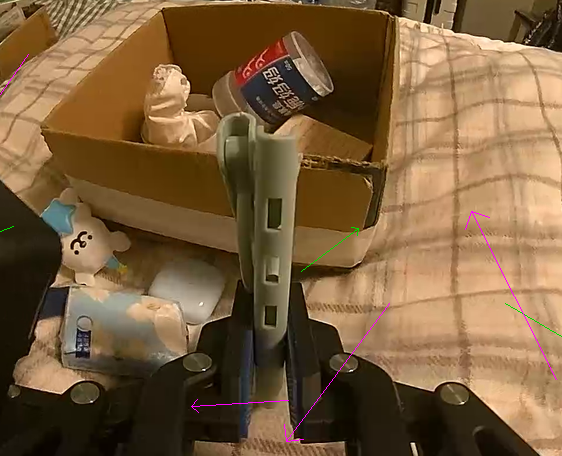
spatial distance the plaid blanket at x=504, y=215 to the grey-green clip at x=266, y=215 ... 20.2 cm
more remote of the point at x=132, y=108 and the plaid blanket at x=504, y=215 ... the point at x=132, y=108
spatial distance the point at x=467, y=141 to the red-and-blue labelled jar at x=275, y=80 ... 16.8 cm
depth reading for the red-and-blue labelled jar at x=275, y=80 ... 26.5 cm
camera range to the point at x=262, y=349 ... 9.7 cm
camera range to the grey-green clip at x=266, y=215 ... 7.6 cm
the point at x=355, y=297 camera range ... 21.0 cm
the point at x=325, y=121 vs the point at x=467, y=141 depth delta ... 5.5 cm
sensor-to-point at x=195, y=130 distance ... 29.1 cm
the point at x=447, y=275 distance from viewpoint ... 20.1 cm
